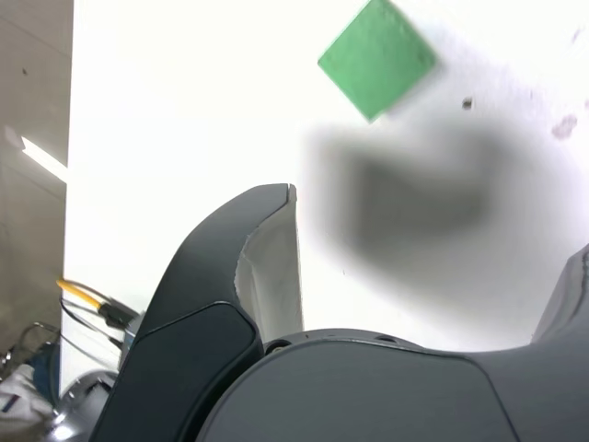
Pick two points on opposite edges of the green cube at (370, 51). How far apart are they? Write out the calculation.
Real span ≈ 4.0 cm
Endpoints: (348, 26), (407, 92)
Span in the image = √((407 − 348)² + (92 − 26)²) = 89 px
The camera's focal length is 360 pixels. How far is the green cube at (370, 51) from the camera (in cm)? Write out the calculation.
Depth = focal length × real span / span in the image = 360 × 4.0 / 89 = 16.2 cm
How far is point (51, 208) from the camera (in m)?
1.542
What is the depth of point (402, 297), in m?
0.272
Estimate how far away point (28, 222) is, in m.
1.647
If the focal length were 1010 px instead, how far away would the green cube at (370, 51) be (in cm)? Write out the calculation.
Depth = focal length × real span / span in the image = 1010 × 4.0 / 89 = 45.4 cm
